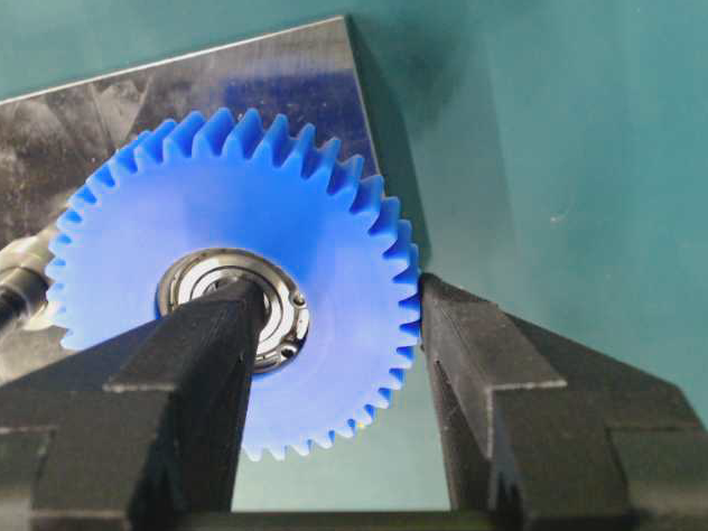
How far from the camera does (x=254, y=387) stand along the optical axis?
16.4 centimetres

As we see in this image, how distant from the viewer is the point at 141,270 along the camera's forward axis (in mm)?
153

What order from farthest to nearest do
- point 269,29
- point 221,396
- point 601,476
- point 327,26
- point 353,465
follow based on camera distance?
1. point 353,465
2. point 269,29
3. point 327,26
4. point 221,396
5. point 601,476

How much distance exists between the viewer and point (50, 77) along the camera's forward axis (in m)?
0.23

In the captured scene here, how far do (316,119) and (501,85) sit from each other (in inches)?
2.41

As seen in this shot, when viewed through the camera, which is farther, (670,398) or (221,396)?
(221,396)

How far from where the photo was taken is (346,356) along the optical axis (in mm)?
160

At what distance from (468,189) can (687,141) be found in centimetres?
7.1

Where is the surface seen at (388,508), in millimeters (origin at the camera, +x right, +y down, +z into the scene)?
(14, 99, 297)

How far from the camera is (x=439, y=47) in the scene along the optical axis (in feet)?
0.74

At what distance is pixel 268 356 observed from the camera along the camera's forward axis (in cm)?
16.2

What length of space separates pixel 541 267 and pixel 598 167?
1.51 inches

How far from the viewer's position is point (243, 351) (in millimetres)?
134

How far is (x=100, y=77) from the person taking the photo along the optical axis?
20.9 cm

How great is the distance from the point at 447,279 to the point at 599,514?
179 millimetres

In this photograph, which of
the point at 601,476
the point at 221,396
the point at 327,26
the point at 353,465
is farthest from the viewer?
the point at 353,465

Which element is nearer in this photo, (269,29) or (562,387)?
(562,387)

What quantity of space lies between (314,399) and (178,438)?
0.07 m

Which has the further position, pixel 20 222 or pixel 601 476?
pixel 20 222

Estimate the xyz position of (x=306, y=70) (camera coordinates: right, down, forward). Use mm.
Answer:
(-13, -55, 207)

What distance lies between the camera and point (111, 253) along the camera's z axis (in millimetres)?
152

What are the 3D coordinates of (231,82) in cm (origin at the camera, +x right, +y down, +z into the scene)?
(-3.5, -5.2, 20.9)

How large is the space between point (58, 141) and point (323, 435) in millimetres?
120
